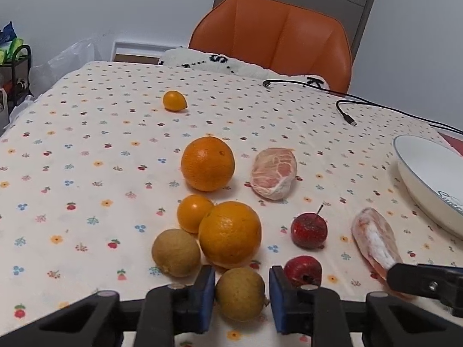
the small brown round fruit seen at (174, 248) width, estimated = 26 millimetres.
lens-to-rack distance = 1302 millimetres.
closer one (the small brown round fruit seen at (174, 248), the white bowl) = The small brown round fruit.
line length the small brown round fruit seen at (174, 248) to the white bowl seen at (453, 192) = 368 millimetres.
